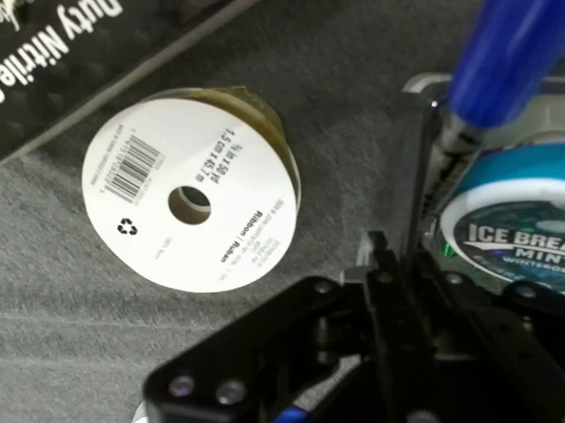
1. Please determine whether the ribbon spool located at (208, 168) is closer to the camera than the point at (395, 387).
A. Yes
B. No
B.
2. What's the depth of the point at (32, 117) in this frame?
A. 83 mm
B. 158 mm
B.
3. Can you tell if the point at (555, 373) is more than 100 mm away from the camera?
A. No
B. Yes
A.
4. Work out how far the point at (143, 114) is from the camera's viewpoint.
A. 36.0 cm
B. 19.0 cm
B.
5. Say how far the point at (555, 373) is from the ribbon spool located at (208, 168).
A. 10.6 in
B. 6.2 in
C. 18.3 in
B.
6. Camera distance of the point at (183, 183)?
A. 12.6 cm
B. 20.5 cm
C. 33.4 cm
B.
